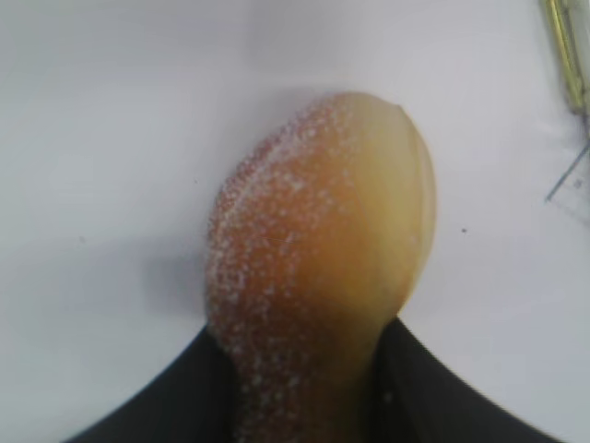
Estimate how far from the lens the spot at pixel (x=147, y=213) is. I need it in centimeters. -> 13.3 cm
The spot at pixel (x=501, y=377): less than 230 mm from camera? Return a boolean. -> true
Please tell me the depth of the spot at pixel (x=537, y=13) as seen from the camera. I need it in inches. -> 4.8 in
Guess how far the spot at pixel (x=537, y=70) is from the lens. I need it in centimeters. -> 12.7 cm
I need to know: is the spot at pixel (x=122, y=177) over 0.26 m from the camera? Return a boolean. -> false
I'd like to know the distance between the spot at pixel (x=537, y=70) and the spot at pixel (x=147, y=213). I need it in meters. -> 0.118 m
